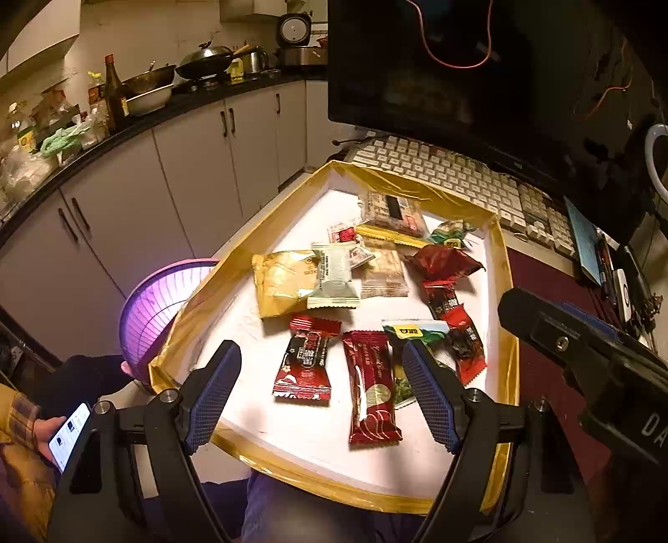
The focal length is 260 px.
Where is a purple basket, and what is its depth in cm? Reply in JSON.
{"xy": [163, 309], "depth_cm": 37.9}
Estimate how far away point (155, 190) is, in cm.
73.9
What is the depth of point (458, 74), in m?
0.258
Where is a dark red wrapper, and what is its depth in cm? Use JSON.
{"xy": [305, 363], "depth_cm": 15.6}
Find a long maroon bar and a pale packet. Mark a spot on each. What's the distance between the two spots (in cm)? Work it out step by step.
Long maroon bar: pixel (371, 397), depth ≈ 14.5 cm
Pale packet: pixel (334, 277), depth ≈ 16.8 cm
Offset across the image ≈ 7.7 cm
Depth offset = 16.8 - 14.5 = 2.3 cm
Straight-line distance = sqrt(offset across the image^2 + depth offset^2) = sqrt(7.7^2 + 2.3^2) = 8.0 cm
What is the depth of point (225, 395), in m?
0.090
